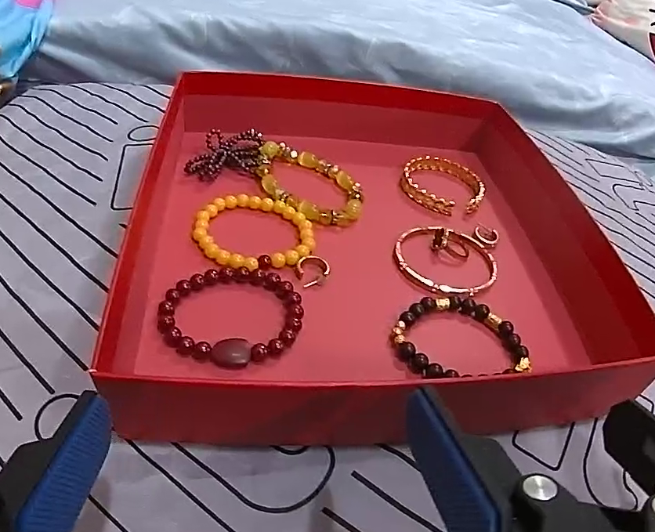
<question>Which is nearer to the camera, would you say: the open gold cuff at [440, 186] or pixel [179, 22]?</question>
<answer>the open gold cuff at [440, 186]</answer>
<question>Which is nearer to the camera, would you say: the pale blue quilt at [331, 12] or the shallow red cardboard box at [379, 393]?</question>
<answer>the shallow red cardboard box</answer>
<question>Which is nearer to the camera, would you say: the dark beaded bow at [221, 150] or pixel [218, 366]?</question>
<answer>pixel [218, 366]</answer>
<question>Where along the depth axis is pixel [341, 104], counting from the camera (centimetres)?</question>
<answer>~33.1cm</answer>
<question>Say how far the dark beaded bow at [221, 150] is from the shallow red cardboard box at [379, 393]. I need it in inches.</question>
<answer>~8.0in</answer>
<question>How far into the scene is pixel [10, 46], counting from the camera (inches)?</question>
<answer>~14.1in</answer>
